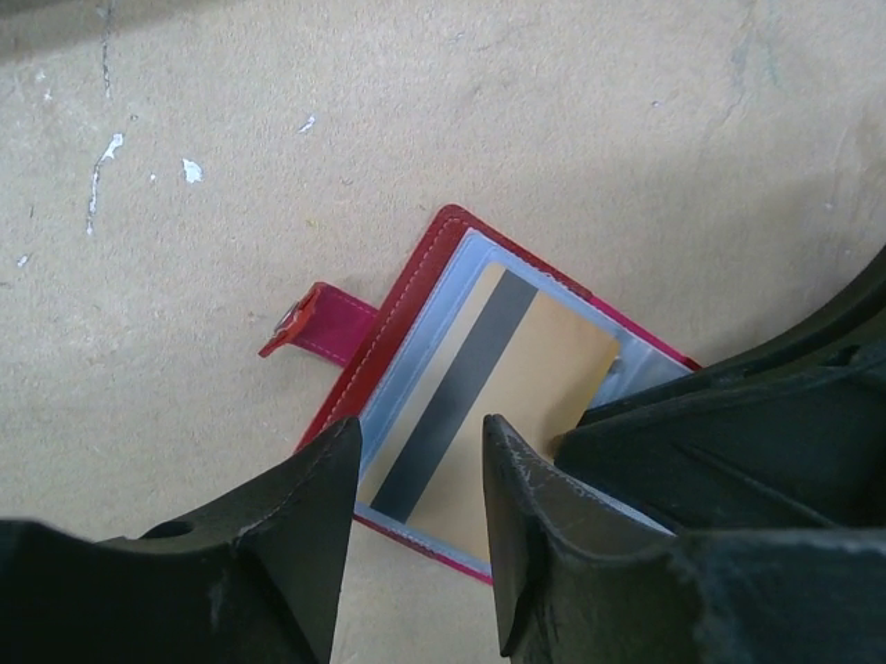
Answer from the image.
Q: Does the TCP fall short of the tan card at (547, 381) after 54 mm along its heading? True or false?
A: False.
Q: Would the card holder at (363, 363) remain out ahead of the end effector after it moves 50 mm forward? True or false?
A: False.
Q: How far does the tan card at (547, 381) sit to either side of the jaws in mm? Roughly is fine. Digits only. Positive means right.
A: 40
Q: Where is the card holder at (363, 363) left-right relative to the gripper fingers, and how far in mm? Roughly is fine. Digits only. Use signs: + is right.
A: -19
